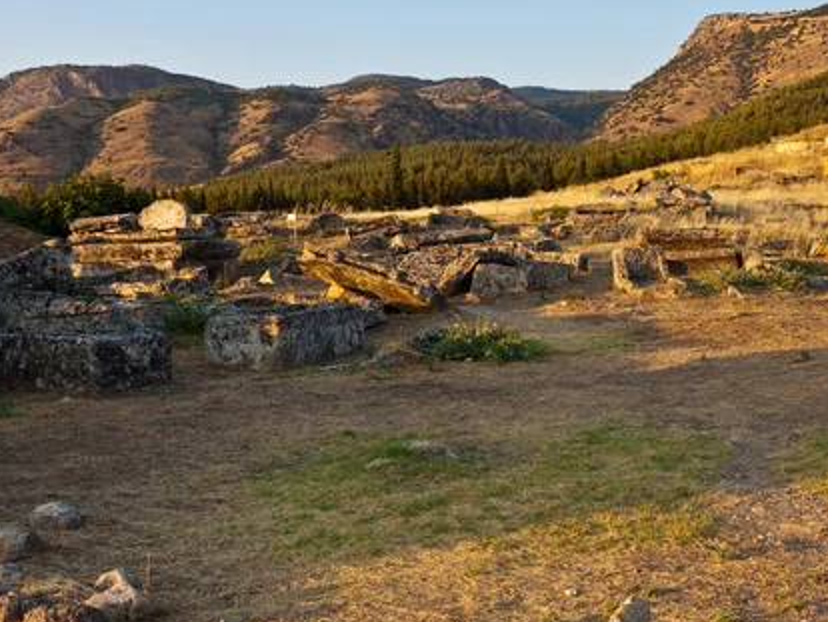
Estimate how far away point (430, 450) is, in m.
6.95
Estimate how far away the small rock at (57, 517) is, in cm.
555.9
